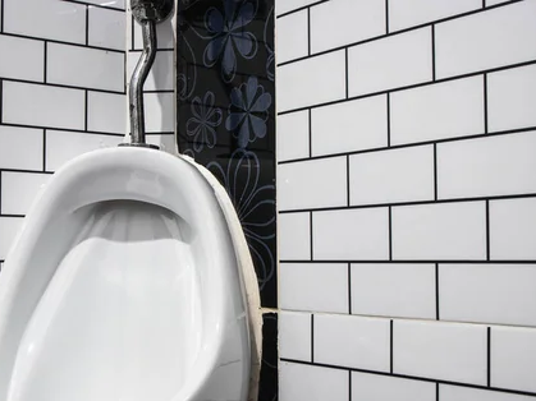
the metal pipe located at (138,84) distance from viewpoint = 1068 millimeters.
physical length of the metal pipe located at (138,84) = 186 millimeters.
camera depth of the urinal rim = 819 millimeters.
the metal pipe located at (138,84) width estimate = 19 millimeters.
